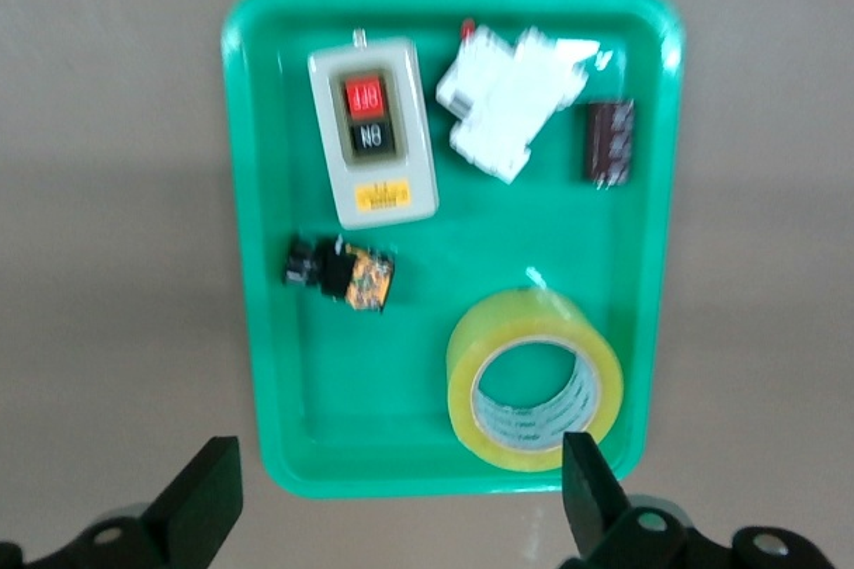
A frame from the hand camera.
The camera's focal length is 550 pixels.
Q: Imagine someone sliding the green tray at (351,384) over to the tape. Right or left, in the image?
A: right
Q: Would the fingertips undershoot the level of the tape were the gripper moved 0.12 meters forward along its axis? Answer yes or no.
A: yes
